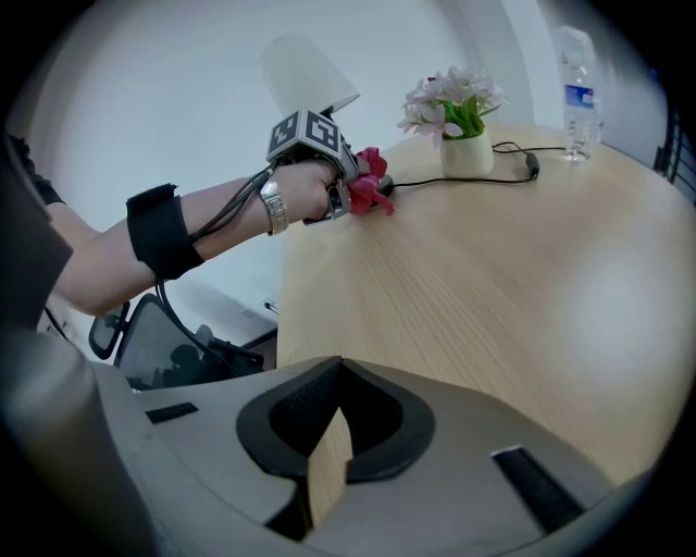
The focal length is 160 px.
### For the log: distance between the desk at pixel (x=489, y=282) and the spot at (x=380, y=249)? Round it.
about 16 centimeters

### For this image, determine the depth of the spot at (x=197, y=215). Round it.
about 13 centimeters

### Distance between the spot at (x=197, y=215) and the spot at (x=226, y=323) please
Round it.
about 127 centimeters

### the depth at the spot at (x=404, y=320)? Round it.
about 17 centimeters

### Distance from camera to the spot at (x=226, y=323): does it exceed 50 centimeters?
yes

